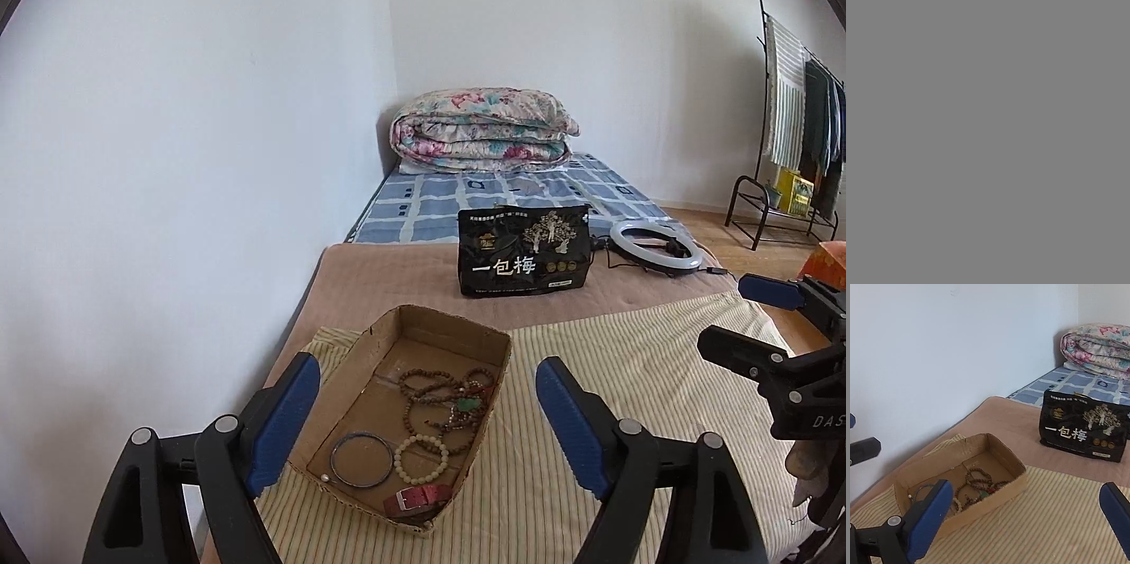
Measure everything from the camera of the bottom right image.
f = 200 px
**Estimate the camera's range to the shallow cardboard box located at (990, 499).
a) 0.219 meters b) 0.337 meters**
b

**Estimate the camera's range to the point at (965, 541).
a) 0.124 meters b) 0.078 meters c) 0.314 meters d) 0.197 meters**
c

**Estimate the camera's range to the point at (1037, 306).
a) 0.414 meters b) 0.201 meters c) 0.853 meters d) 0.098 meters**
c

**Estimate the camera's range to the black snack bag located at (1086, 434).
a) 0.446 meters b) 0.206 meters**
a

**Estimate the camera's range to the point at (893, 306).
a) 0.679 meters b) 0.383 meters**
b

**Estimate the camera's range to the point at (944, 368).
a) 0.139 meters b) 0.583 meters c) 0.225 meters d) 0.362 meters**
b

